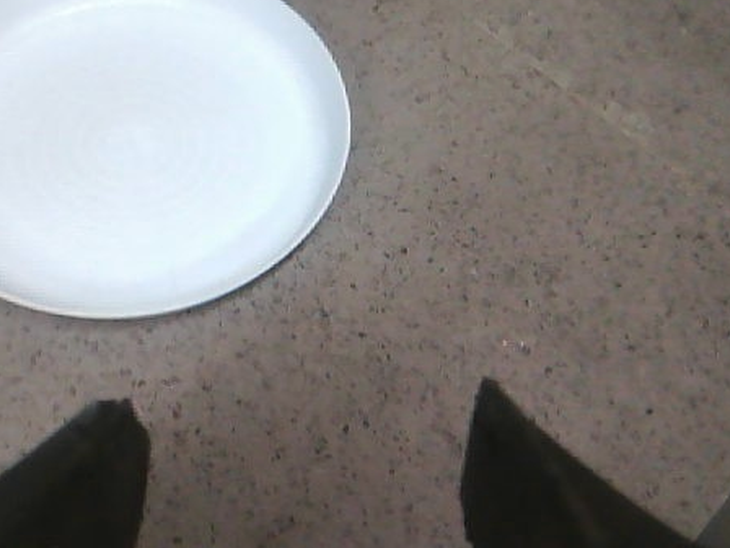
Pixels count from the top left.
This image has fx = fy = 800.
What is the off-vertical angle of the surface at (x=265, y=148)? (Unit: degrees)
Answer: Approximately 88 deg.
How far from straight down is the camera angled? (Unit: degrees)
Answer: Approximately 29 deg.
